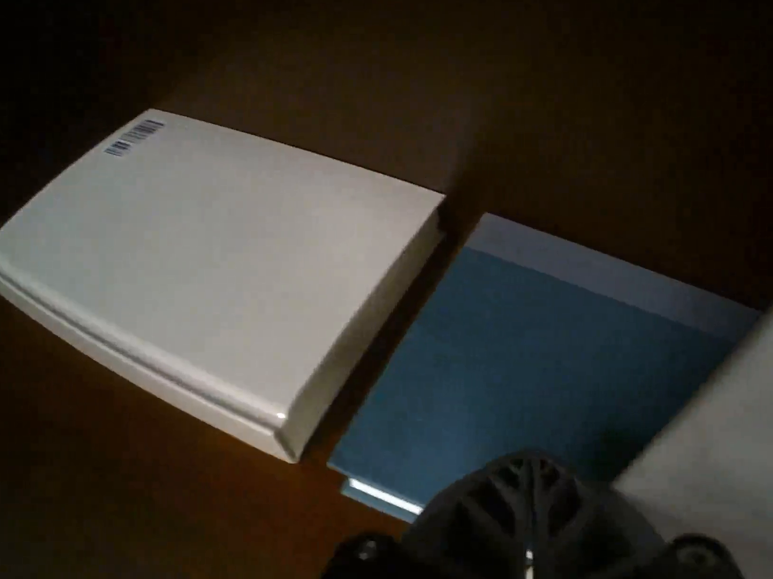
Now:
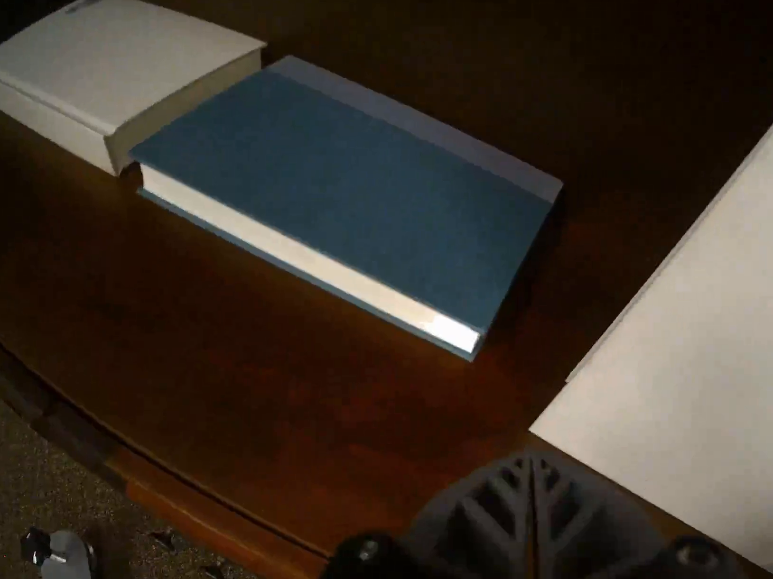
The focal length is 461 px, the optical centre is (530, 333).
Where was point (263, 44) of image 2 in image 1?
[441, 197]
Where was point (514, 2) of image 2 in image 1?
out of view
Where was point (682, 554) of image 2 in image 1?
on the gripper
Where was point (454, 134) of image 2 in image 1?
[744, 317]
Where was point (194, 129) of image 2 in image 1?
[420, 394]
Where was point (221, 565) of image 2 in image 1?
out of view
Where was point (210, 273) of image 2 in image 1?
out of view
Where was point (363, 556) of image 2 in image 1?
on the gripper
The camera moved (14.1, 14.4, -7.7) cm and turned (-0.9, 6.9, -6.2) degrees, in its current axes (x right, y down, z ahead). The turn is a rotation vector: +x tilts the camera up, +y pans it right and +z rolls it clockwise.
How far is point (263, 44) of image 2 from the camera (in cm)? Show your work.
Same point in image 1: (441, 197)
Lens distortion: too large to triangulate
Estimated depth ≈ 32.7 cm
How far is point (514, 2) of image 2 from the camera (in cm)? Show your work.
Same point in image 1: out of view, so can't triangulate
Estimated depth ≈ 26.2 cm
